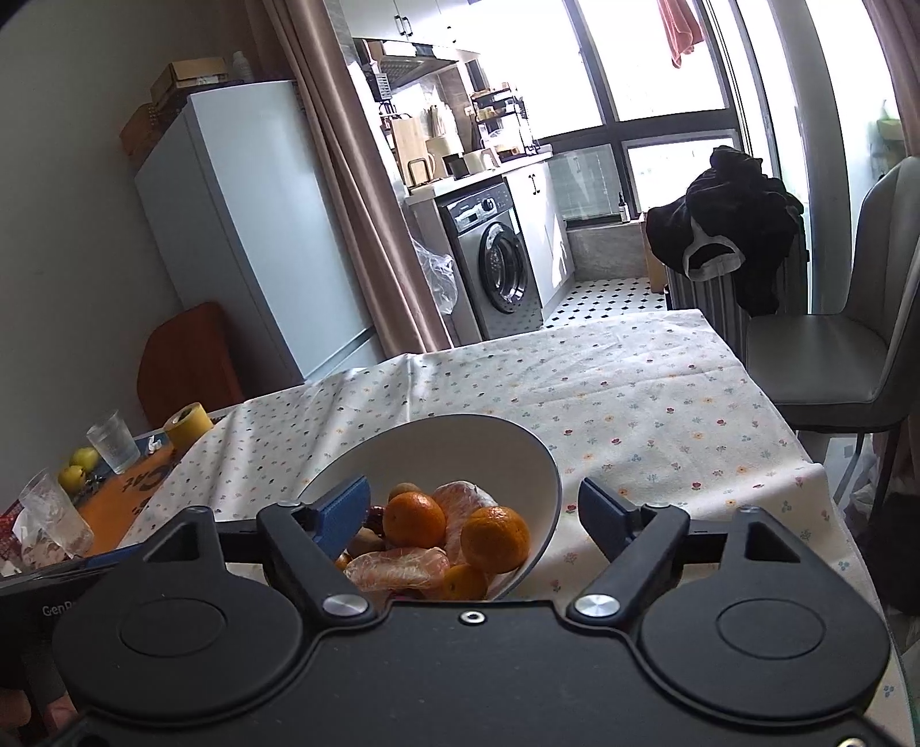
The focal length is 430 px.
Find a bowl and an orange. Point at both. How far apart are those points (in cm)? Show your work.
Bowl: pixel (487, 452), depth: about 32.7 cm
Orange: pixel (493, 535), depth: about 21.7 cm
Difference in the image plane: about 2.7 cm
Depth difference = 32.7 - 21.7 = 11.0 cm
Straight-line distance = sqrt(difference in the image plane^2 + depth difference^2) = sqrt(2.7^2 + 11.0^2) = 11.3 cm
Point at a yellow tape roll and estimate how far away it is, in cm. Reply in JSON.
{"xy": [190, 424], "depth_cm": 55.9}
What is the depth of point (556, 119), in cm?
242.9
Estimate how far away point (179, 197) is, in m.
0.95
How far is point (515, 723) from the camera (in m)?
0.04
